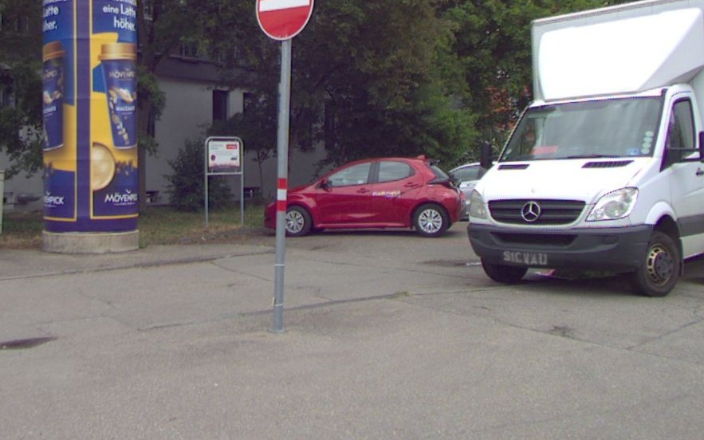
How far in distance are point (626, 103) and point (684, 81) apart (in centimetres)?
92

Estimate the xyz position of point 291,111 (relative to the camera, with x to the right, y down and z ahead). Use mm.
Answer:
(-1676, -2908, 22049)

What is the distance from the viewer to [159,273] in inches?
374

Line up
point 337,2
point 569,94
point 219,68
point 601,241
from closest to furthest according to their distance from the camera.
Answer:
point 601,241 < point 569,94 < point 337,2 < point 219,68

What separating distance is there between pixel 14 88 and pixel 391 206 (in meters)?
7.49

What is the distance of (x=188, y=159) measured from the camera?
775 inches

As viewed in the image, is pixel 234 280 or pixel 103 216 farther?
pixel 103 216

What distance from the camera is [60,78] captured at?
10.6 metres

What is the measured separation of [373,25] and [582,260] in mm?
12034

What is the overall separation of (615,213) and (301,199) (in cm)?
765

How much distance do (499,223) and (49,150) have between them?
616 centimetres

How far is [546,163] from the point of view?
9630 mm

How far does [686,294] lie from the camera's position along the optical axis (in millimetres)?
9292

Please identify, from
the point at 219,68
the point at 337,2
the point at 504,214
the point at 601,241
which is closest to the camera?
the point at 601,241

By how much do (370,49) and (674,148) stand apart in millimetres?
10558

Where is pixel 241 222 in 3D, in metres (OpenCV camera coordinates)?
(-2.38, 0.07, 16.98)

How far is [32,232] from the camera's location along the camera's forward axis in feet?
43.9

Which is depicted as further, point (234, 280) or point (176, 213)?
point (176, 213)

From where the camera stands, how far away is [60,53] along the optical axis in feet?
34.7

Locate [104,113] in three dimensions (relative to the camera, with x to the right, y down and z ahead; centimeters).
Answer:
(-348, -143, 1073)

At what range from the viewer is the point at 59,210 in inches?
423

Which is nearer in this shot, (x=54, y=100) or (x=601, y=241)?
(x=601, y=241)

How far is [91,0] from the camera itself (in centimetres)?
1053
